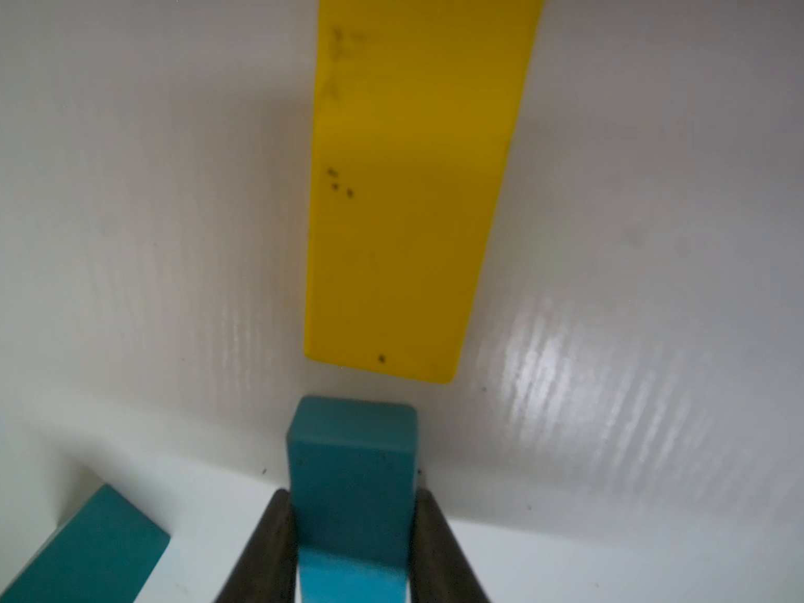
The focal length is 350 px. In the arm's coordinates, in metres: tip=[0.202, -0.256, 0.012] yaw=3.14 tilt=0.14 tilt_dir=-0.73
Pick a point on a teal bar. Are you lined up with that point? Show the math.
Teal bar: pixel (352, 442)
Spot straight below the gripper: (353, 507)
Gap right in the image: about 0.001 m
Gap up in the image: about 0.030 m
Image right, in the arm's axes = (cos(yaw), sin(yaw)) = (cos(3.14), sin(3.14)) = (-1.000, 0.002)
Image up, in the arm's axes = (-sin(yaw), cos(yaw)) = (-0.002, -1.000)
Move = gap right * image right + gap up * image up = 0.001 * (-1.000, 0.002) + 0.030 * (-0.002, -1.000) = (-0.001, -0.030) m
Target = tip + move = (0.202, -0.256) + (-0.001, -0.030) = (0.201, -0.286) m
Distance to move = sqrt((-0.001)^2 + (-0.030)^2) = 0.030 m
Lined up (within 0.02 m)? 0.030 >= 0.02, so no
